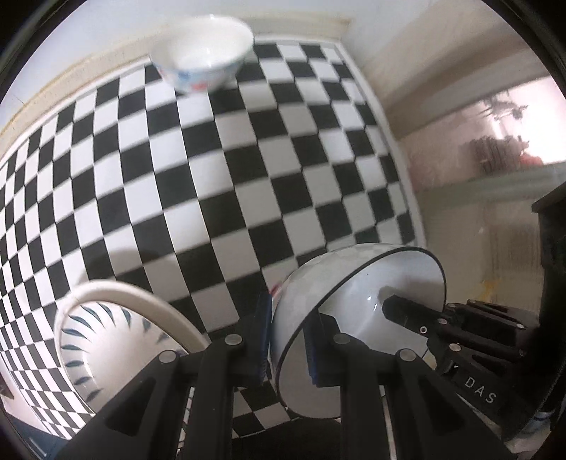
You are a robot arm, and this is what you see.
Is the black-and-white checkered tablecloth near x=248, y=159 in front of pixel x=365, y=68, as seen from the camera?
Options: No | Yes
Yes
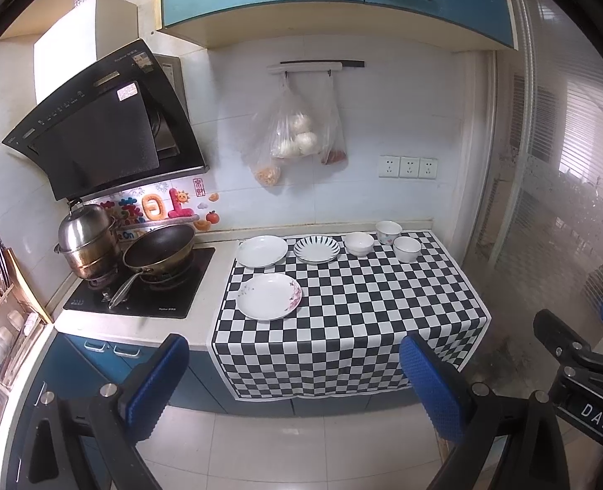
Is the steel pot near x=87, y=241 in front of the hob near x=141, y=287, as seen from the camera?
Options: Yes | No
Yes
